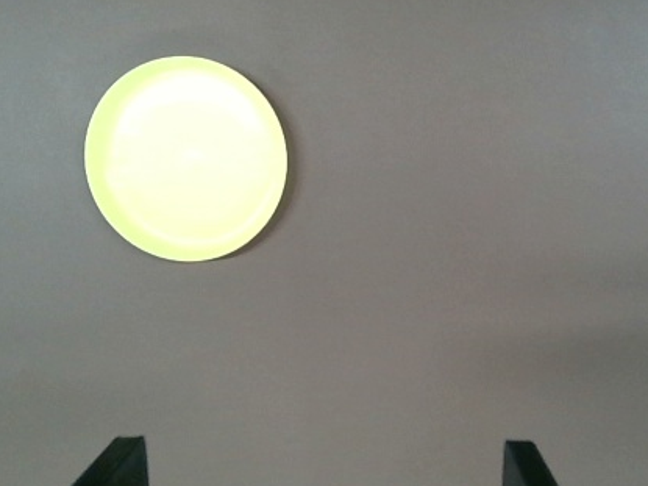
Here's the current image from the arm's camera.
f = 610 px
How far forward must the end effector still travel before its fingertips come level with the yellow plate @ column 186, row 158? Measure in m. ~0.411 meters
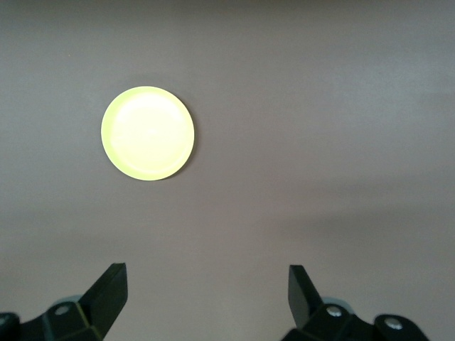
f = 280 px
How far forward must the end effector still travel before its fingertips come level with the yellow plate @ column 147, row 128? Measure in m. ~0.406 meters
